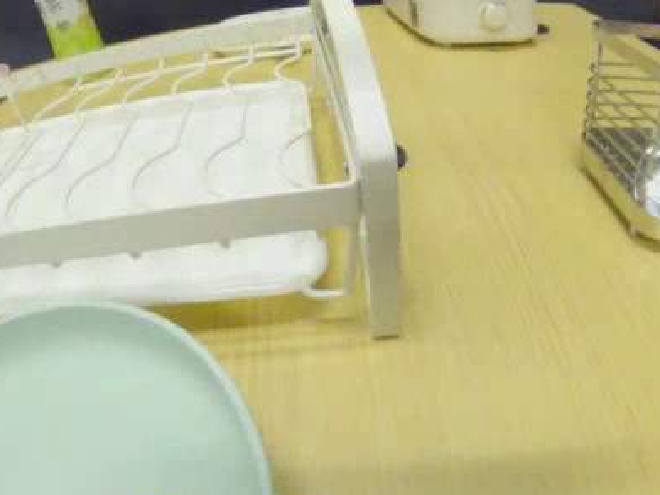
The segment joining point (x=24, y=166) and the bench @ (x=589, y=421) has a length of 0.418 m.
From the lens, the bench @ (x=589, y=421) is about 0.188 m away.
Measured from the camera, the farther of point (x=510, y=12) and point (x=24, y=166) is point (x=510, y=12).
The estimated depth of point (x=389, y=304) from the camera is 0.220 m.
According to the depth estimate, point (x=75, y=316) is 0.194 m from the camera.
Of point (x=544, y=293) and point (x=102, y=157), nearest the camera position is point (x=544, y=293).
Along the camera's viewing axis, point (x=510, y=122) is 0.399 m out.
